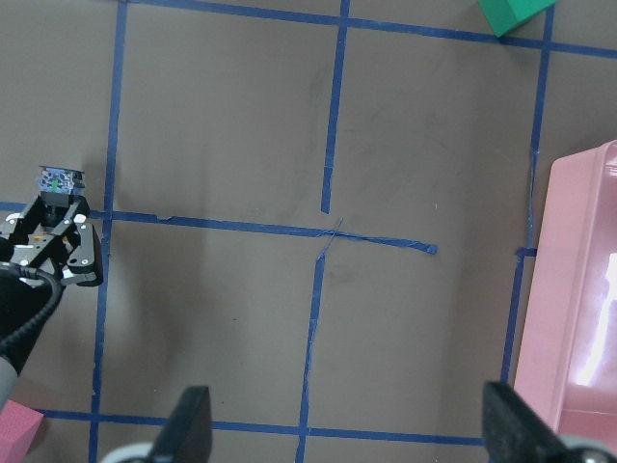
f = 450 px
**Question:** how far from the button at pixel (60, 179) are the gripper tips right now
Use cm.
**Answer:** I'd put it at 39.1 cm.

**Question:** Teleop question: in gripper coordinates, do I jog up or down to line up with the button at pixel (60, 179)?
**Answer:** It's up.

